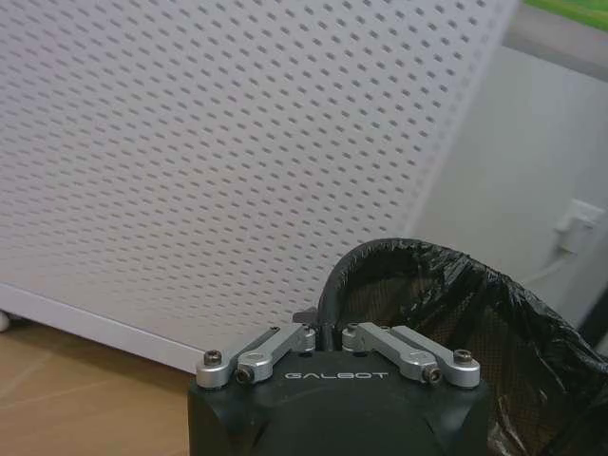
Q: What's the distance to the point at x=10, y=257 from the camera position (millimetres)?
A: 524 millimetres or so.
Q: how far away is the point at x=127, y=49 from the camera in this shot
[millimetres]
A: Around 428 millimetres.
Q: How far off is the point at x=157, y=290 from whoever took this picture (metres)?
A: The camera is 0.537 metres from the point at x=157, y=290.
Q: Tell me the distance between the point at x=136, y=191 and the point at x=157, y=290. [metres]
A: About 0.146 metres apart.
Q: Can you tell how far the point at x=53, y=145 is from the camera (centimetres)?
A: It's 47.4 centimetres away.
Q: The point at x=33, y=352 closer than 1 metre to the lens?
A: Yep.
